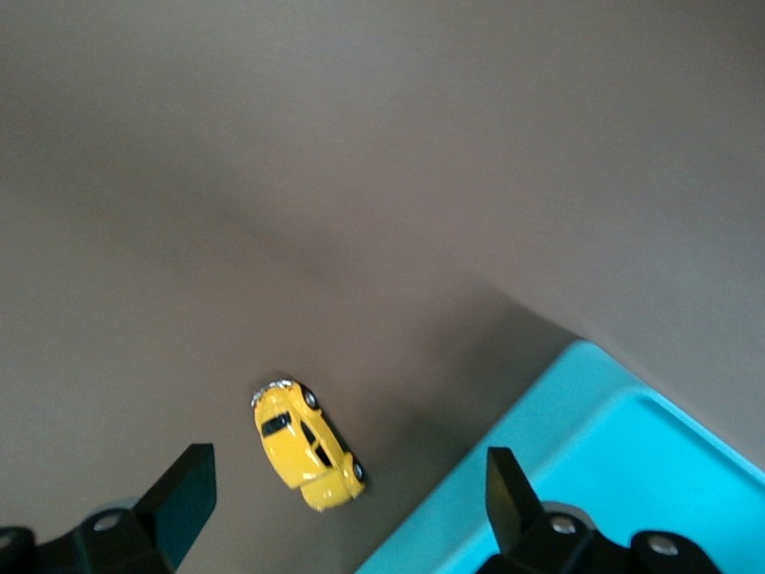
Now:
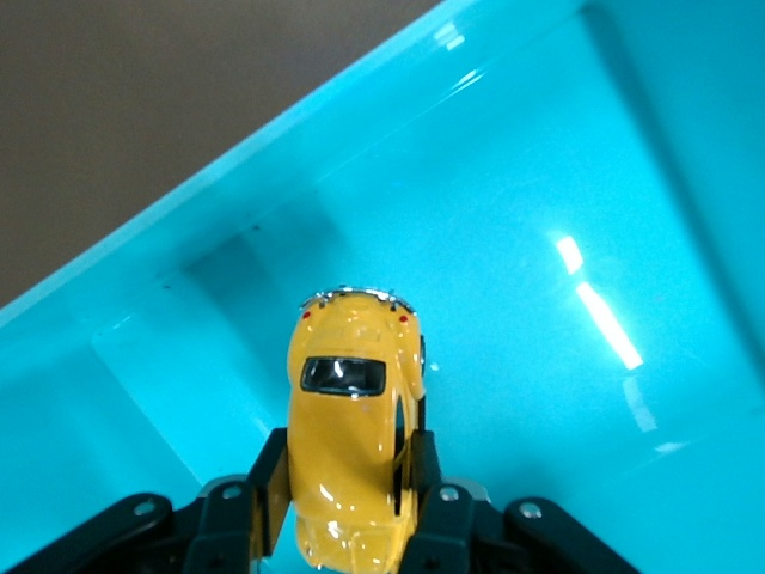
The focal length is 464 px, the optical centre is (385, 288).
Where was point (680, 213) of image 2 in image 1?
[690, 434]
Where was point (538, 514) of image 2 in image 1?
on the gripper
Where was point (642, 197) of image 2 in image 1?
[660, 432]
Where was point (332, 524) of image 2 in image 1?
out of view
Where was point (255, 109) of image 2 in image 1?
[403, 454]
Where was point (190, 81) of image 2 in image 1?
[362, 451]
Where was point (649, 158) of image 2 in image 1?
[655, 410]
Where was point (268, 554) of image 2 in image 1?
on the gripper
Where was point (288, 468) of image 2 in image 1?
on the gripper
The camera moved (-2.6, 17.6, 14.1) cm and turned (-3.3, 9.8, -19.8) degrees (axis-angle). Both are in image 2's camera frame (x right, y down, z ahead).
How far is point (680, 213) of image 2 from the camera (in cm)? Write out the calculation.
Match in image 1: (690, 434)
Lens distortion: small
Corrected for the turn = (690, 434) rotated by (3.3, -9.8, 19.8) degrees = (529, 467)
Parallax in y = 467 - 213 = 254 px
Pixels from centre = 467 - 288 = 179 px
Depth = (focal length × move down - pixels from centre × move ahead) / parallax = (464 × 17.6 - 179 × 14.1) / 254 = (8166.4 - 2523.9) / 254 = 5642.5 / 254 = 22.2 cm
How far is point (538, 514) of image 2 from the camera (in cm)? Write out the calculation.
Match in image 1: it moves with the camera, so can't triangulate
Estimated depth ≈ 10.5 cm
